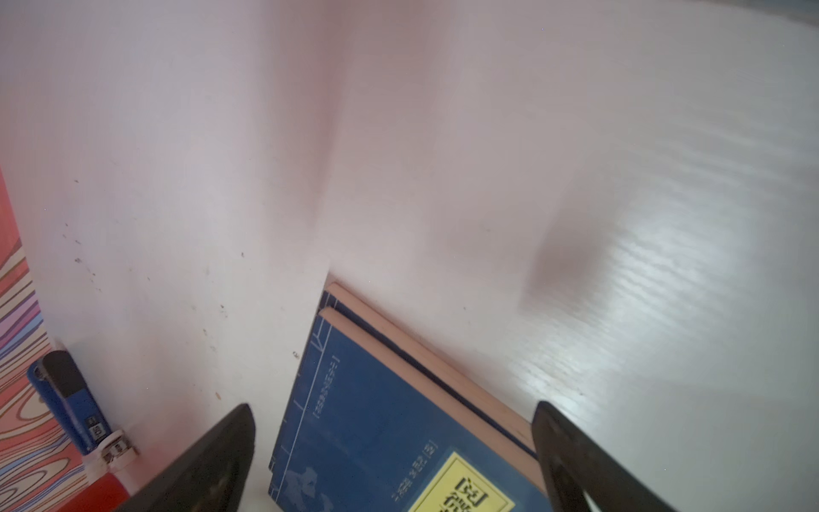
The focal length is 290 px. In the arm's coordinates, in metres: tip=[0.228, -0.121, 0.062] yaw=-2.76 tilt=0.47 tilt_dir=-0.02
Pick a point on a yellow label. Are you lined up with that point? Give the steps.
Yellow label: pixel (459, 489)
Spot straight below the gripper: (444, 332)
Error right in the image ≈ 0.016 m
Error up in the image ≈ -0.069 m
Image right, in the arm's axes = (cos(yaw), sin(yaw)) = (cos(-2.76), sin(-2.76)) = (-0.928, -0.372)
Image up, in the arm's axes = (-sin(yaw), cos(yaw)) = (0.372, -0.928)
Move = error right × image right + error up × image up = 0.016 × (-0.928, -0.372) + (-0.069) × (0.372, -0.928) = (-0.041, 0.058) m
Goal = tip + move = (0.228, -0.121) + (-0.041, 0.058) = (0.187, -0.063) m
Length of the move = √((-0.041)² + 0.058²) = 0.071 m
Lined up (within 0.02 m)? 0.071 ≥ 0.02, so no
